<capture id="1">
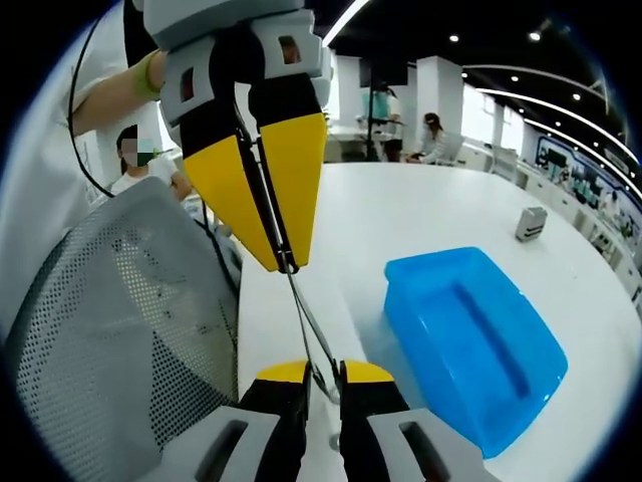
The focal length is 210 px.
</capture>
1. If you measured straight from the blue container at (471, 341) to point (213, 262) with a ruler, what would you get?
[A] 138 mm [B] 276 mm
[B] 276 mm
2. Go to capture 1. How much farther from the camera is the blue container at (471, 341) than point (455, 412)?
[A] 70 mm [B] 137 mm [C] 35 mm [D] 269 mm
[A] 70 mm
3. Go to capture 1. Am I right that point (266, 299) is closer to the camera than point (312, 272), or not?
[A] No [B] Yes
[B] Yes
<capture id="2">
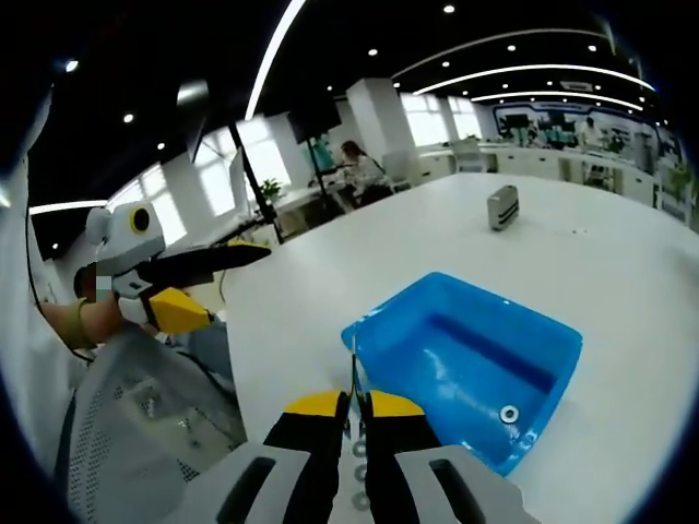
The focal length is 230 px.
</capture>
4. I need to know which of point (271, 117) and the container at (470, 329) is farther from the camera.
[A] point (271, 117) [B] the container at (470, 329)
[A] point (271, 117)
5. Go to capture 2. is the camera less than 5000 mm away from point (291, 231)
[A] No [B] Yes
[B] Yes
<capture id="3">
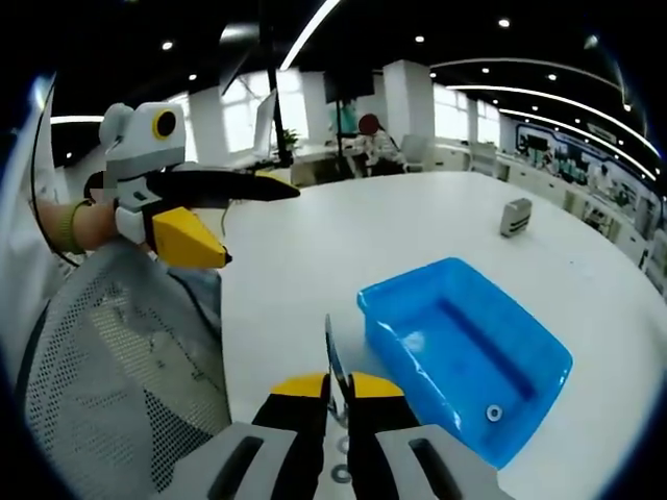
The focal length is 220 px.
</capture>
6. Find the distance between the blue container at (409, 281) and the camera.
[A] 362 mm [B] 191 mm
[B] 191 mm
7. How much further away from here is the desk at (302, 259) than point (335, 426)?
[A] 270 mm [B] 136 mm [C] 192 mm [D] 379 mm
[C] 192 mm
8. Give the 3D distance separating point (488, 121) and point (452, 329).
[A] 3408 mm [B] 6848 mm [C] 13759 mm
[B] 6848 mm
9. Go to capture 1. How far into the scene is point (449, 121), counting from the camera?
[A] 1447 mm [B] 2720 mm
[B] 2720 mm
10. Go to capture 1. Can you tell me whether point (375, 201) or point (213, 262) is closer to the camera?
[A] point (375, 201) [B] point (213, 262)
[B] point (213, 262)
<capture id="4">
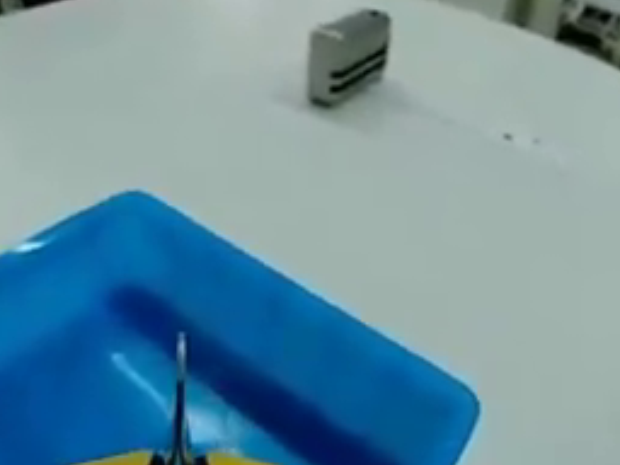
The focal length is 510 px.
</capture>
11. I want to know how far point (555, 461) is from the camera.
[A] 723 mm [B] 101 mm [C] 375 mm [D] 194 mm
[D] 194 mm
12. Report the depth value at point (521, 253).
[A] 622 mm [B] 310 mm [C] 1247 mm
[B] 310 mm
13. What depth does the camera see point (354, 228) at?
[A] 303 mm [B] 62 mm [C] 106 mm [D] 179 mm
[A] 303 mm
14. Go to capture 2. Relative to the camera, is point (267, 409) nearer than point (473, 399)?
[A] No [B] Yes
[A] No
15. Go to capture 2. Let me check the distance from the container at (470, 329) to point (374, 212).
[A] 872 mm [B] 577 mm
[B] 577 mm
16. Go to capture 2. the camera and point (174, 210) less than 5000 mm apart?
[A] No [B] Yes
[B] Yes
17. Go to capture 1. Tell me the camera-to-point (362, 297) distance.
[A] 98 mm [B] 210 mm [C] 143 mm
[B] 210 mm
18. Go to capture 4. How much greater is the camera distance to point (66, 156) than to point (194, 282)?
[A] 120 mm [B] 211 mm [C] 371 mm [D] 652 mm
[A] 120 mm
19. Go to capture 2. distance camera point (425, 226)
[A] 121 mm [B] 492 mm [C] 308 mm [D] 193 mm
[B] 492 mm
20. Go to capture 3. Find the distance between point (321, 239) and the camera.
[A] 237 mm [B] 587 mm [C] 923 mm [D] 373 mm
[D] 373 mm
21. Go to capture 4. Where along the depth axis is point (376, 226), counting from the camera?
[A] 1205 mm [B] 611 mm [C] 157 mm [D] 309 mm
[D] 309 mm
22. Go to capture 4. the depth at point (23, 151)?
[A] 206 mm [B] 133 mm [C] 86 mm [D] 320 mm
[D] 320 mm
